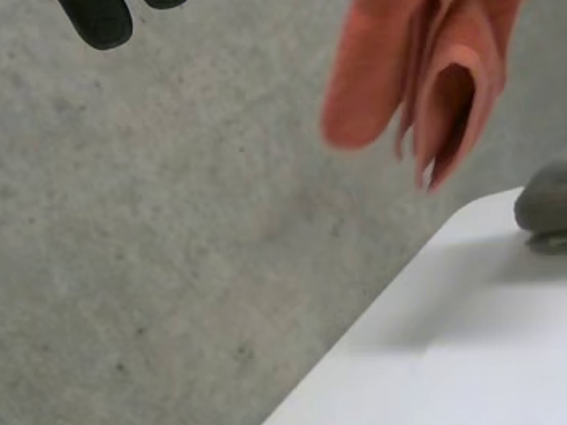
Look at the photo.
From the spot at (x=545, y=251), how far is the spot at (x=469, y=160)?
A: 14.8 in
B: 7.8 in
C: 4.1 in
A
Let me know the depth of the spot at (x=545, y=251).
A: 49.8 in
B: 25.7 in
B
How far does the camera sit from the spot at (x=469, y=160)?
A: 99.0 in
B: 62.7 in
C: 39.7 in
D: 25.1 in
C
